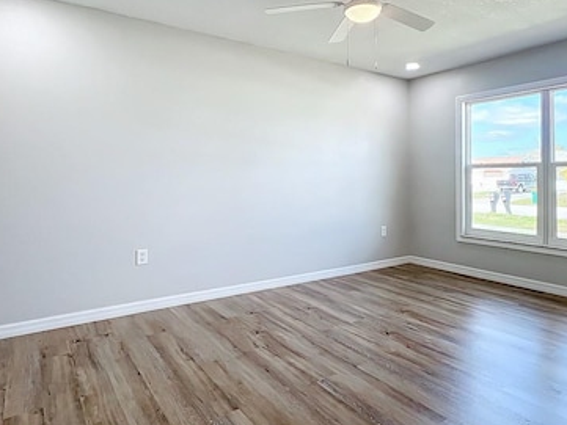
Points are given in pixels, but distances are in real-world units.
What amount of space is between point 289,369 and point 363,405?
1.92 feet

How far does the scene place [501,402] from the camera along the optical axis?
215 centimetres

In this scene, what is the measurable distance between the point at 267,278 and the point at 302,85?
215 centimetres

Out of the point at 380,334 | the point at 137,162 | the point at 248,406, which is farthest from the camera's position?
the point at 137,162

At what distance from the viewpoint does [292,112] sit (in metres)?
4.42

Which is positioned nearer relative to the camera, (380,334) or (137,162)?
(380,334)

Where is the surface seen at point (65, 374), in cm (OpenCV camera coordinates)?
(-129, 95, 275)

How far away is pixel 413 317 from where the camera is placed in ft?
11.3

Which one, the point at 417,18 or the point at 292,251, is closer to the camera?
the point at 417,18

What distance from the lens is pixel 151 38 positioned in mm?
3626

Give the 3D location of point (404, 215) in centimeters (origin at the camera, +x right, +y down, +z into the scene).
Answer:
(168, 2, 543)

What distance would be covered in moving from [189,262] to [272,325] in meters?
1.09

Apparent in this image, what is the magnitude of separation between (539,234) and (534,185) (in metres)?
0.51

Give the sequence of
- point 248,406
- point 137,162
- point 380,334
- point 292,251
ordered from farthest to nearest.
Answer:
1. point 292,251
2. point 137,162
3. point 380,334
4. point 248,406

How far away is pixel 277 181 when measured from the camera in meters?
4.40

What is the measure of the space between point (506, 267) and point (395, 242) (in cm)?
146

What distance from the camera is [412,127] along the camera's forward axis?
5.34 metres

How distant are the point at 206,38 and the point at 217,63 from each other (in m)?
0.25

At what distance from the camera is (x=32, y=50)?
127 inches

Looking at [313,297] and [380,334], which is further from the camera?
[313,297]

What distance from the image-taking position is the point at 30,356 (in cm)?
302

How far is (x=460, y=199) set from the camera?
4767 mm

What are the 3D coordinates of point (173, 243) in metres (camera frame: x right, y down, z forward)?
(-0.97, 0.26, 3.92)
